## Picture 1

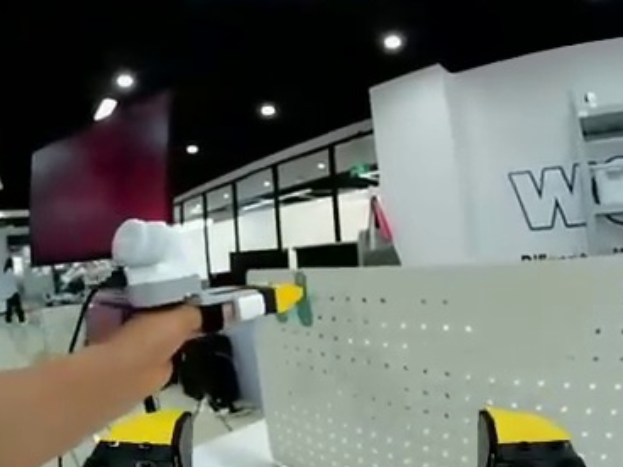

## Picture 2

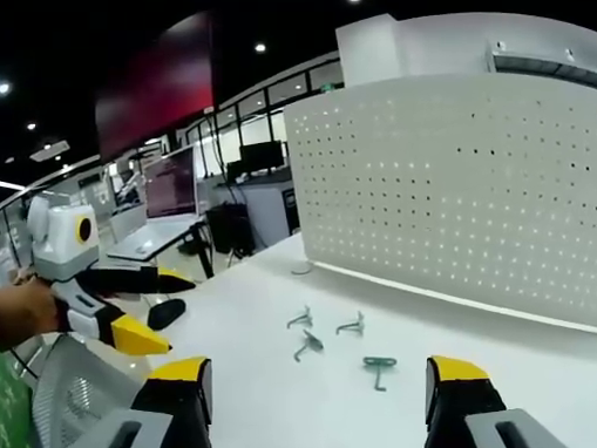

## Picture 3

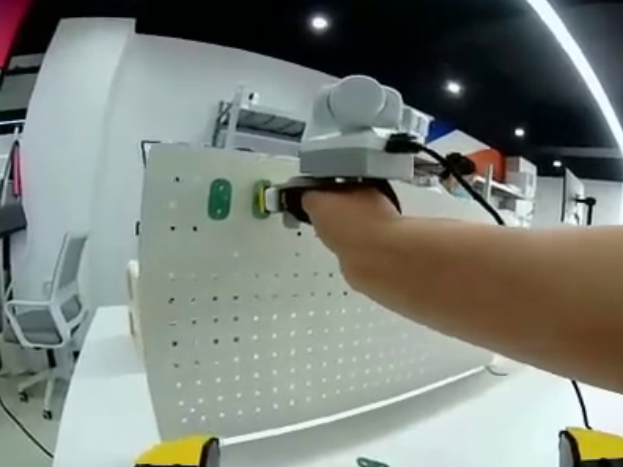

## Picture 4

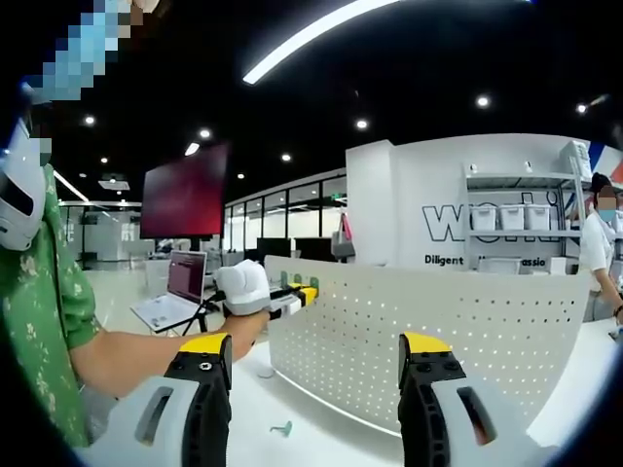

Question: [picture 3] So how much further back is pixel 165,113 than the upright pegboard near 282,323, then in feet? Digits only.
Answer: 6.6

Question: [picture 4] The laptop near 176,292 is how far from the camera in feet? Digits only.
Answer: 2.7

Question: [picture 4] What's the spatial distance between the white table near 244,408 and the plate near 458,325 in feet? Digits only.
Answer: 1.6

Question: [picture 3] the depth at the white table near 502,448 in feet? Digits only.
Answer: 1.1

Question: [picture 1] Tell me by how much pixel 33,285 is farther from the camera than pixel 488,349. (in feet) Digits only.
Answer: 13.6

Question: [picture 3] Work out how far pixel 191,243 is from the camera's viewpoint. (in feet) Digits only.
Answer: 1.2

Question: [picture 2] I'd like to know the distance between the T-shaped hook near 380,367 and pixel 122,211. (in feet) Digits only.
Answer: 14.7

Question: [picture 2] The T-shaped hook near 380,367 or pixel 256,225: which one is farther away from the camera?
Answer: pixel 256,225

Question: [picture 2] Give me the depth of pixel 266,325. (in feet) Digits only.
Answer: 1.3

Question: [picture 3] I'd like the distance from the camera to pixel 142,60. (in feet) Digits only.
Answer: 7.5

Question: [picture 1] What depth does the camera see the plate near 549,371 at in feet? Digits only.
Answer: 0.8

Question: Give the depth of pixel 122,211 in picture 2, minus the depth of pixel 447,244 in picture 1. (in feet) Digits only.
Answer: 3.0

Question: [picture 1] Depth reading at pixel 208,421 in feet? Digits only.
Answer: 7.3

